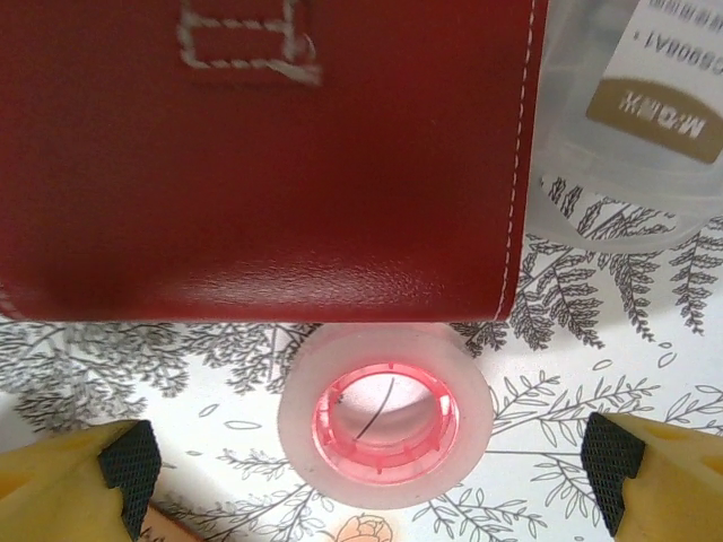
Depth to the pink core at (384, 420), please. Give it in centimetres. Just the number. 11.5
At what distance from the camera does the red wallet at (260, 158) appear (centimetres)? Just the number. 7.7
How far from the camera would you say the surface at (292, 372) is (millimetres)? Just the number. 104
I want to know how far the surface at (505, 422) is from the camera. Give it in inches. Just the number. 4.6
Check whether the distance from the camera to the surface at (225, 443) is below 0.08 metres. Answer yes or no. No.
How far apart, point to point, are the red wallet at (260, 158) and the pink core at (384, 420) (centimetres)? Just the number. 7.4
